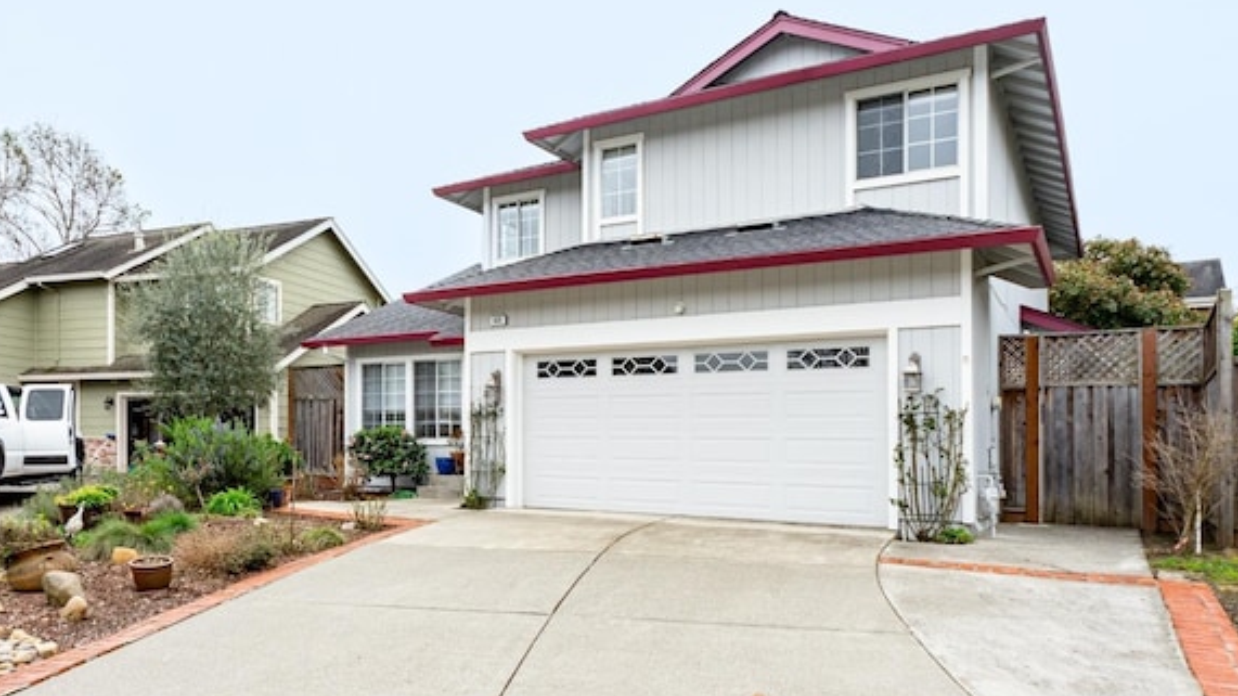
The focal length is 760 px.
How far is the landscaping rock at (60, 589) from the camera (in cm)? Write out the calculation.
Edges: (42, 589), (84, 589)
Physical span ≈ 31.6 cm
Span in the image = 84 − 42 = 42 px
Distance from the camera = focal length × physical span ÷ span in the image = 760 × 31.6 ÷ 42 = 571.8 cm
